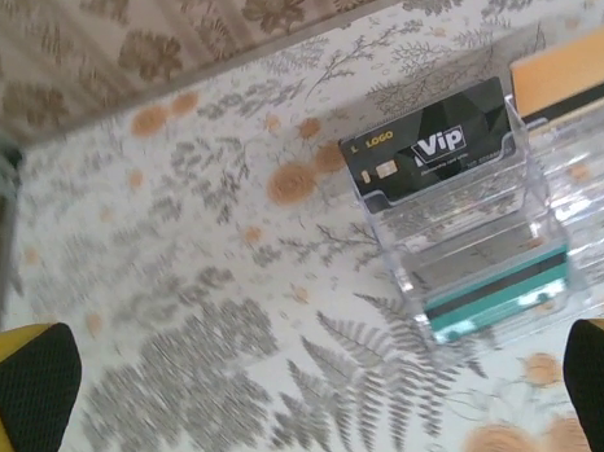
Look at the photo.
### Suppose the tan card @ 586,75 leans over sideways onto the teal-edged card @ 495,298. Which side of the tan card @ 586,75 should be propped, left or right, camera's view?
left

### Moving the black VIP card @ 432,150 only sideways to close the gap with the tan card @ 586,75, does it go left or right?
right

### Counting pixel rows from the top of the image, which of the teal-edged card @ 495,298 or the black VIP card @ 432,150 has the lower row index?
the black VIP card

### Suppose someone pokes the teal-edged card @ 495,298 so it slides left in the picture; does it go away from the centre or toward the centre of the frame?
toward the centre

